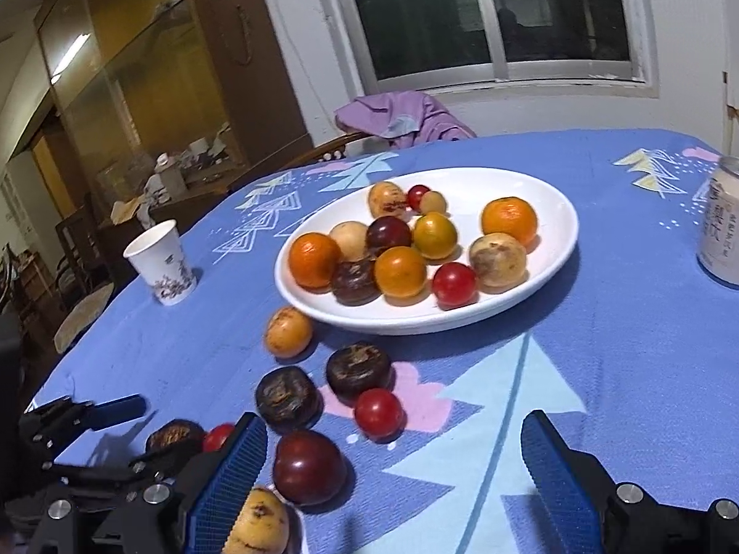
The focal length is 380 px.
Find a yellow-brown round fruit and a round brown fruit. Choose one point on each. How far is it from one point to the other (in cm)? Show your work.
Yellow-brown round fruit: at (261, 530), depth ≈ 14.1 cm
Round brown fruit: at (387, 199), depth ≈ 35.9 cm
Difference in the image plane ≈ 21.4 cm
Depth difference = 35.9 − 14.1 = 21.8 cm
Distance = √(difference in the image plane² + depth difference²) = √(21.4² + 21.8²) = 30.5 cm
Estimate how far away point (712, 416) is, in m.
0.151
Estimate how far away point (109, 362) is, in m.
0.333
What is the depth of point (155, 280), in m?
0.374
